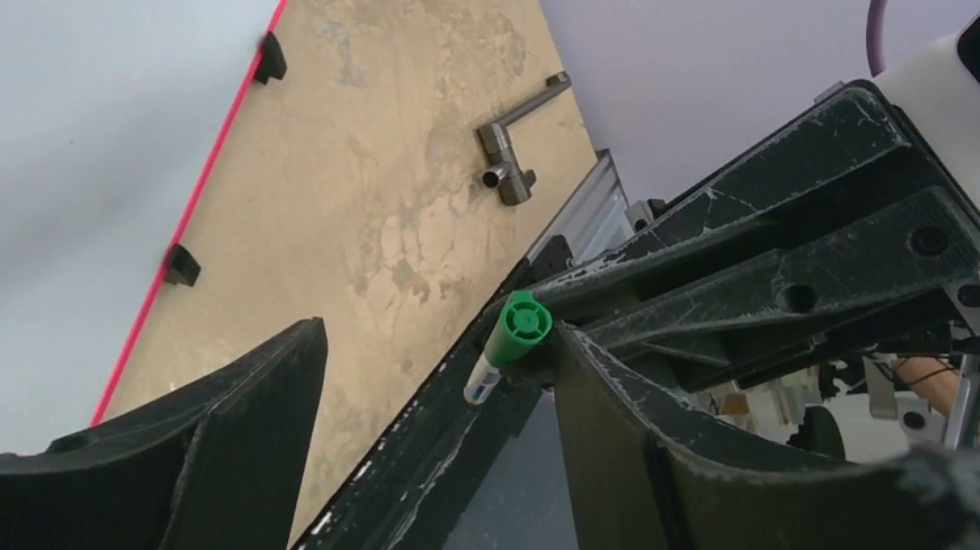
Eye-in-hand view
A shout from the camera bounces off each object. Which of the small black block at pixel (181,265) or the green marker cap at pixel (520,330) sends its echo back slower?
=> the small black block
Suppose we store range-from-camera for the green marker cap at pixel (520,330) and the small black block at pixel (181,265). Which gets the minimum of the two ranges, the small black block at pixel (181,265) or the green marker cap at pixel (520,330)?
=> the green marker cap
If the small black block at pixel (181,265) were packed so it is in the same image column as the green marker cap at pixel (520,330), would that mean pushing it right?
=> yes
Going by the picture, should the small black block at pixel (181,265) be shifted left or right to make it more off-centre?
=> left
